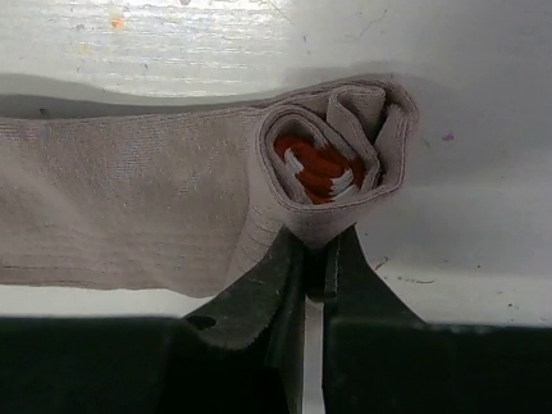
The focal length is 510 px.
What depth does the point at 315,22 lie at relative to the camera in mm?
126

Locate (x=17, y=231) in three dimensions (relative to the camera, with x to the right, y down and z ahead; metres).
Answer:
(-0.096, 0.009, 0.201)

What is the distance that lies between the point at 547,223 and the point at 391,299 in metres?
0.102

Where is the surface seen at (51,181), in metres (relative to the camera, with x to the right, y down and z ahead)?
(-0.074, -0.009, 0.176)

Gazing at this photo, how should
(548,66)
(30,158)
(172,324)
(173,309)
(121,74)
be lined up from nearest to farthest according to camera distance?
(172,324) → (548,66) → (121,74) → (30,158) → (173,309)

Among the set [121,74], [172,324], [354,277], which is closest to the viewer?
[172,324]

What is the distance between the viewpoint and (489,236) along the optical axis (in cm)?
16.8

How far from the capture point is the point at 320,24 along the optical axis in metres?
0.126

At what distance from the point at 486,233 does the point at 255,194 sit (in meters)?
0.080

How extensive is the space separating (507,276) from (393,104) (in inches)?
3.51

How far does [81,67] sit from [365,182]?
0.088 m

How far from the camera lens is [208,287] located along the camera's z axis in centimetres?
20.7

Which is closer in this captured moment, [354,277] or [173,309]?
[354,277]

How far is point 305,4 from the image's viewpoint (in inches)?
4.84

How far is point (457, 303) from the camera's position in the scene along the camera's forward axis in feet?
0.642

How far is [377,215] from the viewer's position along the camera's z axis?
170mm

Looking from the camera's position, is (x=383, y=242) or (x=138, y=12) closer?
(x=138, y=12)

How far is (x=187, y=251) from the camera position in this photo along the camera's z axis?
0.194 meters

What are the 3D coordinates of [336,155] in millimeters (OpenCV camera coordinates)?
(17, -15, 144)

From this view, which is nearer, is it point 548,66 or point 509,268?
point 548,66

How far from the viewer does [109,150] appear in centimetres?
16.7

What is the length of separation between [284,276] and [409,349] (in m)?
0.067
